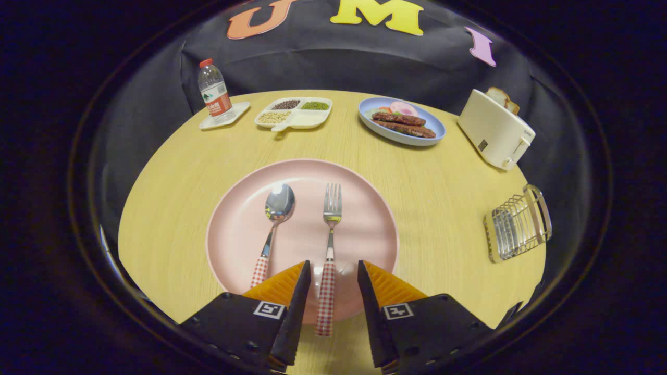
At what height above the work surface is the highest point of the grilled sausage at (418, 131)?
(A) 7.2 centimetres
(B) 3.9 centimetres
B
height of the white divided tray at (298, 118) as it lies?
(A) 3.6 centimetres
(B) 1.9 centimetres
B
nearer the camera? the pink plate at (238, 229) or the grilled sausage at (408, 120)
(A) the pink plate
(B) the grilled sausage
A
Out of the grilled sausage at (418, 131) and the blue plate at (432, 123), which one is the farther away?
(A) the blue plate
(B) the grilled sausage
A
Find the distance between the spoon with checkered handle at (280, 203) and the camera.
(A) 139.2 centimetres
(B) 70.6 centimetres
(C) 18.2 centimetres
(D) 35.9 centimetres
C
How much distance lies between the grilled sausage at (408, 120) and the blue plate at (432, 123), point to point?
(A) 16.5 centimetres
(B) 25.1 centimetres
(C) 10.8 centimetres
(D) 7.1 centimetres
C
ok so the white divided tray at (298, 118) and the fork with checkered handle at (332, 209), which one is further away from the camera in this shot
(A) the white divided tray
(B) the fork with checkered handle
A
